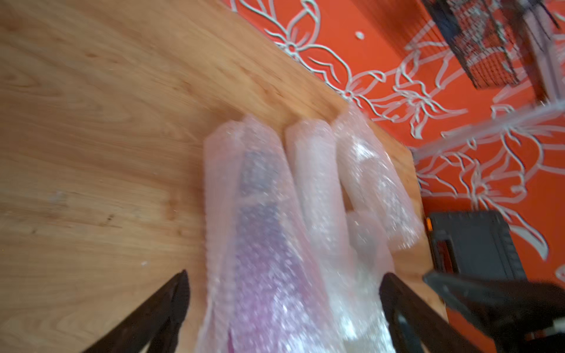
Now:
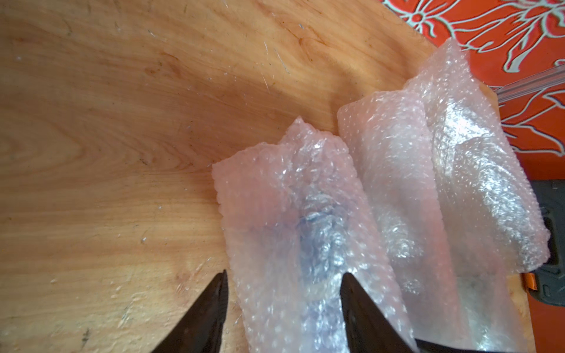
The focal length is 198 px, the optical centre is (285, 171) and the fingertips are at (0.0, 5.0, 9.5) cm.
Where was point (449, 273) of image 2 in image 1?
[341, 221]
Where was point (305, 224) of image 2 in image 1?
[244, 158]
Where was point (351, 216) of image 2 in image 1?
[271, 159]
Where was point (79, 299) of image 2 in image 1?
[112, 195]
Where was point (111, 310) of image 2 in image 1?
[127, 207]
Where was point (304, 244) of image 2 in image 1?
[243, 167]
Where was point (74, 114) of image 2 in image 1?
[132, 100]
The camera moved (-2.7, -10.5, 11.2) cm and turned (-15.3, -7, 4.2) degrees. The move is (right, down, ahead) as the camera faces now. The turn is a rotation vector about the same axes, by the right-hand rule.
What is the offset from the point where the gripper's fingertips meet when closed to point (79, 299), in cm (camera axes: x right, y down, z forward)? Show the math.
Match in image 1: (112, 195)
Lens distortion: small
With the camera's turn undone = (112, 195) rotated by (15.3, 7, -4.2) degrees = (151, 153)
Parallax in y = 153 - 299 = -146 px
Pixels from centre = 153 - 171 = -18 px
Depth = (focal length * move down - pixels from centre * move ahead) / parallax = (198 * (-10.5) - (-18) * 11.2) / (-146) = (-2079 - (-201.6)) / (-146) = -1877.4 / (-146) = 12.9 cm
Right of the camera ~ -13.5 cm
Down from the camera ~ 7.9 cm
Offset = (right, down, depth) - fingertips = (-13.5, 7.9, 12.9) - (0.0, 5.0, 9.5) = (-13.5, 2.9, 3.4) cm
Between the fingers? no
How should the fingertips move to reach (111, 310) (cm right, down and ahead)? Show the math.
Match in image 1: (127, 207)
Lens distortion: small
With the camera's turn undone = (127, 207) rotated by (15.3, 7, -4.2) degrees = (166, 162)
Parallax in y = 162 - 310 = -148 px
Pixels from centre = 162 - 171 = -9 px
Depth = (focal length * move down - pixels from centre * move ahead) / parallax = (198 * (-10.5) - (-9) * 11.2) / (-148) = (-2079 - (-100.8)) / (-148) = -1978.2 / (-148) = 13.4 cm
Right of the camera ~ -11.8 cm
Down from the camera ~ 8.9 cm
Offset = (right, down, depth) - fingertips = (-11.8, 8.9, 13.4) - (0.0, 5.0, 9.5) = (-11.8, 3.9, 3.9) cm
Between the fingers? no
